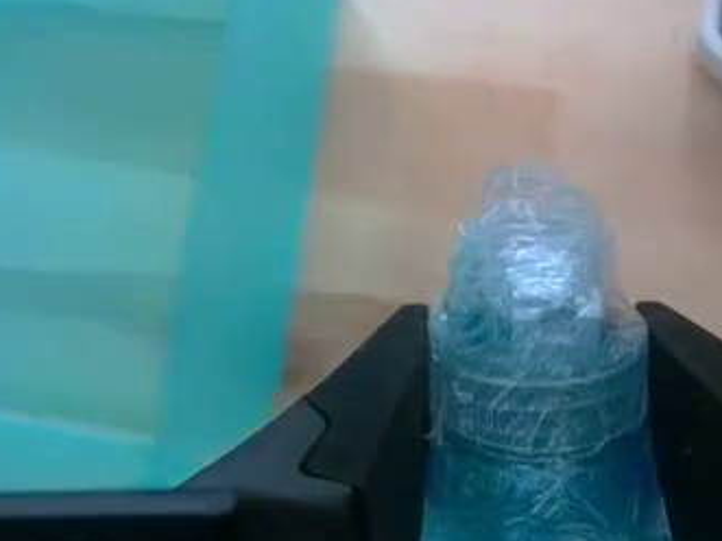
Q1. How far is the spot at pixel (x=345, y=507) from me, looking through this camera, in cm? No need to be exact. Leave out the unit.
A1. 6

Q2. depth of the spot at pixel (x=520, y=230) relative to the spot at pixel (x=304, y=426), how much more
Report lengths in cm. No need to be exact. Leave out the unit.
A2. 3

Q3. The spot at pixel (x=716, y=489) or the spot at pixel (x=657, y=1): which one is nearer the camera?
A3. spot at pixel (x=716, y=489)

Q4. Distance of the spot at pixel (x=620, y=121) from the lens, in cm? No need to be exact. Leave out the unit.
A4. 20

